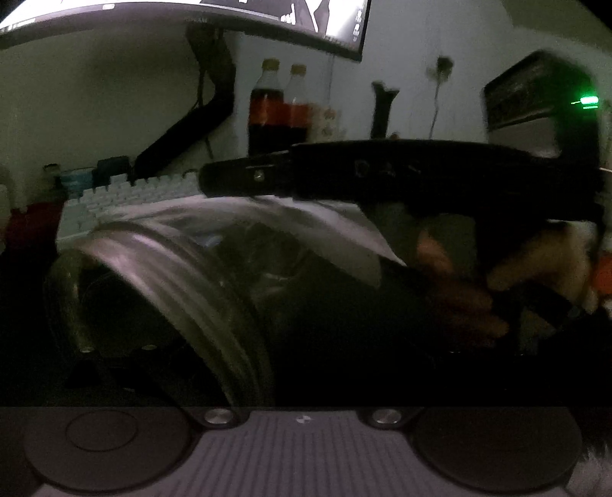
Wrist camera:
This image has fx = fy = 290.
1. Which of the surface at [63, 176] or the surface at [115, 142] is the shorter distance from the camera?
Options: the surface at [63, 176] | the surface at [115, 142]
the surface at [63, 176]
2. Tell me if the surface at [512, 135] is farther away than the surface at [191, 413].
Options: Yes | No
Yes
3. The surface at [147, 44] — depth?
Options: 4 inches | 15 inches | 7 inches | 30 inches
15 inches
